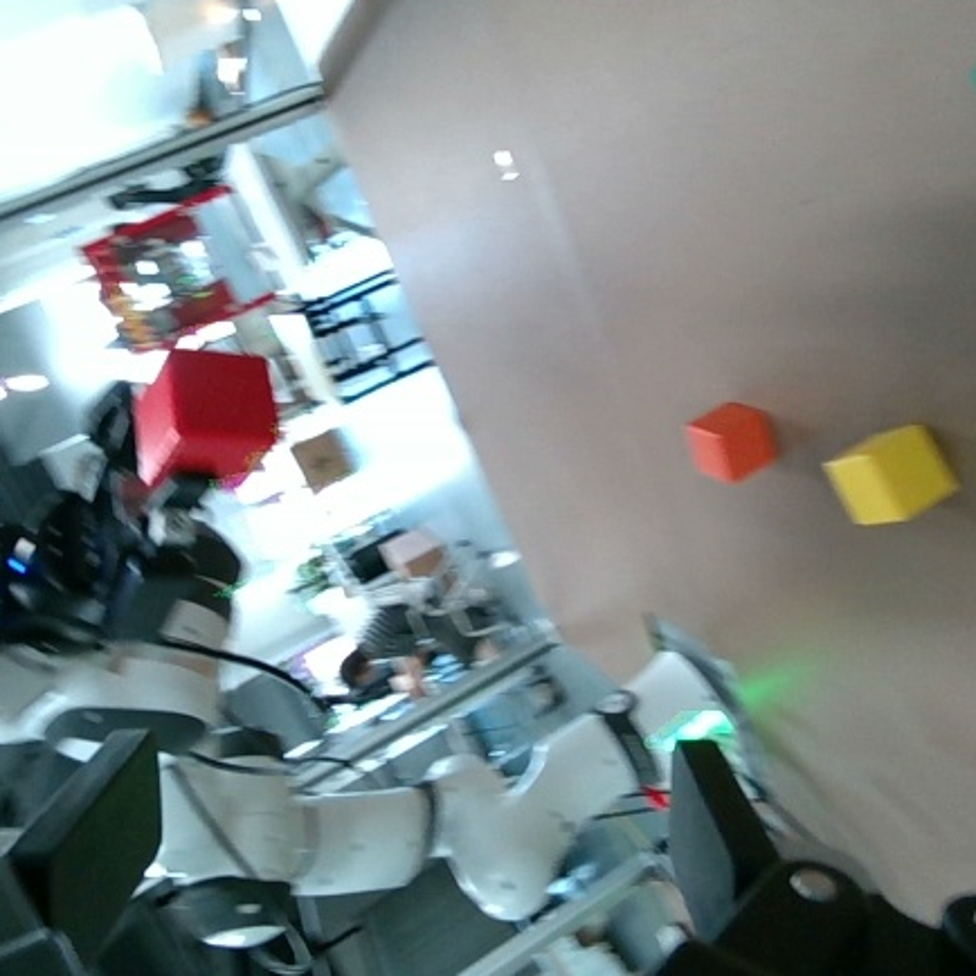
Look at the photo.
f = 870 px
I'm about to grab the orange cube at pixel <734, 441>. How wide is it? Approximately 7.7 cm
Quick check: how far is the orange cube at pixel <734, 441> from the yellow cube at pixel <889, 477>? Approximately 18.4 cm
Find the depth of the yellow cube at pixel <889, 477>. Approximately 57.7 cm
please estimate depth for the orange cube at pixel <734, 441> Approximately 75.1 cm
